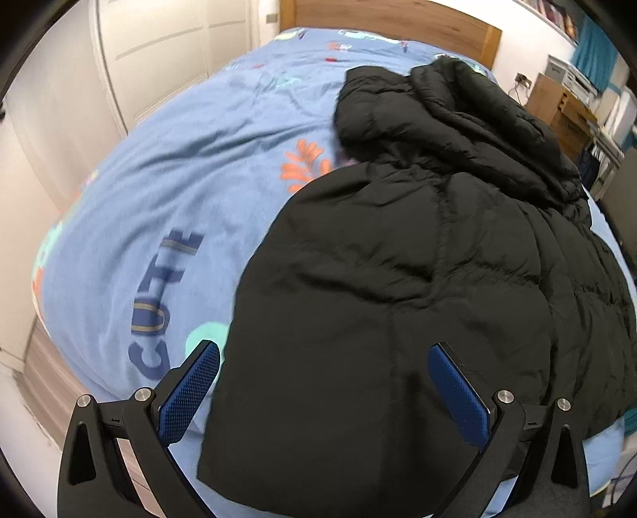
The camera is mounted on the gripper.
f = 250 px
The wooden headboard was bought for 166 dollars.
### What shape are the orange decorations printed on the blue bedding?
Branching, like coral or leaves

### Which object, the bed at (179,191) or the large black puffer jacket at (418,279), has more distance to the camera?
The bed.

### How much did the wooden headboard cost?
The wooden headboard cost 166 dollars.

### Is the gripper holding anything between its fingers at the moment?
No, nothing is gripped between them

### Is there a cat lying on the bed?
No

